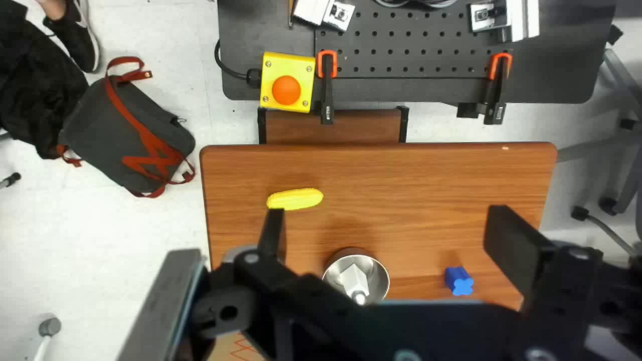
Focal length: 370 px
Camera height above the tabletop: 59 centimetres
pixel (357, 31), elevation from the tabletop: 0 centimetres
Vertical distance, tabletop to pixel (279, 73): 5 centimetres
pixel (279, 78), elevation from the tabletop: 5 centimetres
